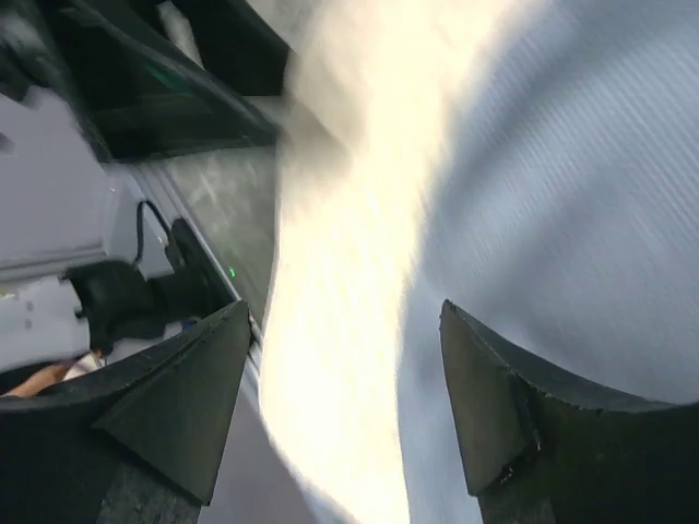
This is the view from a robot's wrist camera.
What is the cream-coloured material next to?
It is right next to some blue-grey material.

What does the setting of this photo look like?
It looks like an indoor robot workspace with grey surfaces.

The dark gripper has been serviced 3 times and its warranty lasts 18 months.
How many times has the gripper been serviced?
The gripper has been serviced 3 times.

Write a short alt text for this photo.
A blurry close-up of cream and blue-grey material seen between dark gripper fingers, with black equipment at the left.

What is the distance between the camera and the point seen at <568, 197>, in centimeters?
Roughly 16.2 centimeters.

Is the spot at pixel <90, 326> further back in the scene than the point seen at <339, 273>? Answer yes or no.
Yes.

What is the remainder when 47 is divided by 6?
The remainder is 5.

